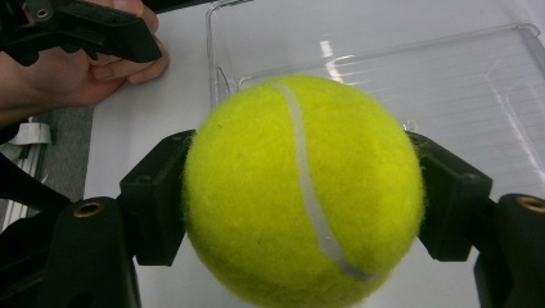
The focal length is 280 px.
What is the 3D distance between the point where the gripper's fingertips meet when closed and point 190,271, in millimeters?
135

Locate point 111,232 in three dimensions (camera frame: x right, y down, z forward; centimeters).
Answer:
(-3.5, 1.8, 6.1)

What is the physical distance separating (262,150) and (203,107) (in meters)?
0.19

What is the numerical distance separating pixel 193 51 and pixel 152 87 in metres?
0.05

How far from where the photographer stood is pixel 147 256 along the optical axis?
75mm

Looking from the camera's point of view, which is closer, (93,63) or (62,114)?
(93,63)

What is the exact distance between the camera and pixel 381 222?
6.4 cm

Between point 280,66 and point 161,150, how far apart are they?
18.8 centimetres

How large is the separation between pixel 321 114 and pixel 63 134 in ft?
4.31

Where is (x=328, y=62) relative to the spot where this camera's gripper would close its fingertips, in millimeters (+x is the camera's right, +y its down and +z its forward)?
(41, -88, 135)

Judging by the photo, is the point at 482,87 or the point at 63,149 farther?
the point at 63,149

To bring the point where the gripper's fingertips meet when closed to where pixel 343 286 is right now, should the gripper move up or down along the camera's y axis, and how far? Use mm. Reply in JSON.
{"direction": "down", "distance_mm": 25}

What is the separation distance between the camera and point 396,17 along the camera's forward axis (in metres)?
0.26

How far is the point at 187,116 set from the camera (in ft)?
0.81

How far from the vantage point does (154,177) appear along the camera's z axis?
7.1 cm

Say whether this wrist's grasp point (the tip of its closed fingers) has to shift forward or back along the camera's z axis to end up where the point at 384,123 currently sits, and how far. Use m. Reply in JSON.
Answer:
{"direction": "back", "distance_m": 0.040}

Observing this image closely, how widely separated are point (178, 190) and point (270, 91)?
3.8 centimetres

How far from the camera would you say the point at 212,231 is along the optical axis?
2.67 inches

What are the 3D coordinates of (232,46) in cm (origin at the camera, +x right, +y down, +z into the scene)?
(-3.8, -10.3, 26.8)

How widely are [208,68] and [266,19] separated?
7.6 centimetres

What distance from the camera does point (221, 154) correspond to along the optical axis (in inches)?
2.75

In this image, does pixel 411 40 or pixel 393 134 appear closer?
pixel 393 134

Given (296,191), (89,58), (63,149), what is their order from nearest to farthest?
(296,191) < (89,58) < (63,149)

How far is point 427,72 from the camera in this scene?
23.1 cm

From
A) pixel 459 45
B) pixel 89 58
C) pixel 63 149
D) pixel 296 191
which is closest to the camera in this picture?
pixel 296 191

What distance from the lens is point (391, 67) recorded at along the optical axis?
23.7 centimetres

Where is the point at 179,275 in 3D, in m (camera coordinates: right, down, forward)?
(-0.067, 0.087, 0.200)
